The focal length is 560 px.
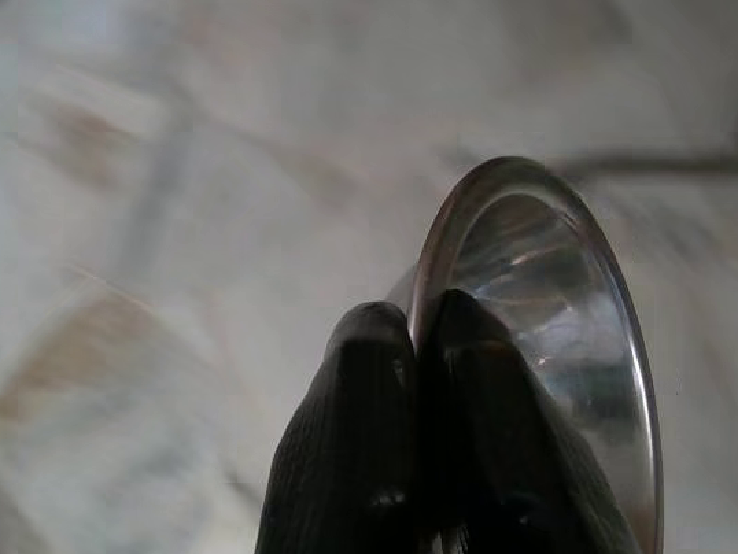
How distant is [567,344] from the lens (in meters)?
0.178

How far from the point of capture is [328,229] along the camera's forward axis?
0.838 metres

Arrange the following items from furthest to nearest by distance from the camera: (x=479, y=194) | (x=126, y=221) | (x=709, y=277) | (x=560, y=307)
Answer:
(x=126, y=221) > (x=709, y=277) > (x=560, y=307) > (x=479, y=194)

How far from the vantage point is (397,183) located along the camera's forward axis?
83.8cm

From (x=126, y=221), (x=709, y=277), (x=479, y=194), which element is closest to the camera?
(x=479, y=194)

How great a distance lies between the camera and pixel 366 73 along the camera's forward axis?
909 mm

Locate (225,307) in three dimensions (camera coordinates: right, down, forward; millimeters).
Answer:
(-217, 48, 840)

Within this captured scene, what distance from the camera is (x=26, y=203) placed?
0.987 m

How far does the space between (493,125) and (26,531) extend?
0.934 m

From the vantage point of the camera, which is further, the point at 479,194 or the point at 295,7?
the point at 295,7

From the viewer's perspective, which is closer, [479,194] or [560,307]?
[479,194]

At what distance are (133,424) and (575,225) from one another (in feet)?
2.667

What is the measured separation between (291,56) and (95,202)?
42.0cm

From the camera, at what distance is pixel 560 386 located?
177 mm

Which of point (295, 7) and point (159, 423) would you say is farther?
point (295, 7)

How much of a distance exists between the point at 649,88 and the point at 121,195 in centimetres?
86.5

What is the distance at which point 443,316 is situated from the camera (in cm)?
8.8

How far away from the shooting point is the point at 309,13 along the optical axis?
980 mm

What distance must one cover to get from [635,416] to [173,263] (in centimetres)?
81.1

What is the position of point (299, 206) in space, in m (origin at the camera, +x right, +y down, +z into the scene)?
(-0.107, -0.108, 0.860)

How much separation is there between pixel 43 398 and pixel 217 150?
1.585ft

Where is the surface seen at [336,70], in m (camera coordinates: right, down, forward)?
(-0.054, -0.342, 0.924)

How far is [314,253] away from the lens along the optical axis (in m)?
0.832
